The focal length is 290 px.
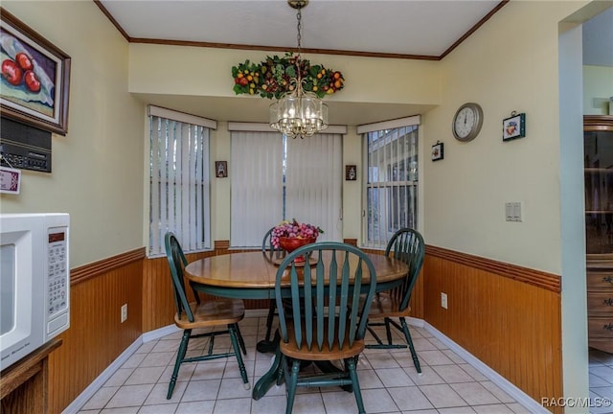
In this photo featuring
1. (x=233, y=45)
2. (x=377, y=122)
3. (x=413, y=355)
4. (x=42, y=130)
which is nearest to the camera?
(x=42, y=130)

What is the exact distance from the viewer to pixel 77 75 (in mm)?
1704

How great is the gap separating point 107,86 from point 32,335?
1.86 m

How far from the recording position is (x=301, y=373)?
198cm

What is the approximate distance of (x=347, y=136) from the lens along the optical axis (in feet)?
10.8

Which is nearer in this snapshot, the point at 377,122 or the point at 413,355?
the point at 413,355

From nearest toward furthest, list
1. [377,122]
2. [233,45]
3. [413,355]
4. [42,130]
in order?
1. [42,130]
2. [413,355]
3. [233,45]
4. [377,122]

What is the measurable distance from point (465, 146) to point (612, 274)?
1288 mm

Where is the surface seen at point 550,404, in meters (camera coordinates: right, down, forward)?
(1.30, 1.06, 1.57)

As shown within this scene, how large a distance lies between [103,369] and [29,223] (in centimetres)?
173

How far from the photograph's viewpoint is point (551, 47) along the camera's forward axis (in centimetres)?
159

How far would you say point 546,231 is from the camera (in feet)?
5.29

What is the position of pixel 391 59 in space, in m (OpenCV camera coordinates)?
(0.75, -1.30, 2.61)

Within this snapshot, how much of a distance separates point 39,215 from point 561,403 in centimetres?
239

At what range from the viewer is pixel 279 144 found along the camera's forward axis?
3.22m

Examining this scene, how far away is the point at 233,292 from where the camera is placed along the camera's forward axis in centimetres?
155

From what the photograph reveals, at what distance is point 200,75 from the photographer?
7.92ft

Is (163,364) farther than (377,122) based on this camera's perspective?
No

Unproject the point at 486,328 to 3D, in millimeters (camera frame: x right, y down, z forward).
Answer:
(1238, 836, 2031)

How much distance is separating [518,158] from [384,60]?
1417 millimetres

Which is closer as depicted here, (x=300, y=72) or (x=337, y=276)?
(x=337, y=276)

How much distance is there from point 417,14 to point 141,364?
126 inches

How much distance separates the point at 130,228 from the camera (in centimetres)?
236
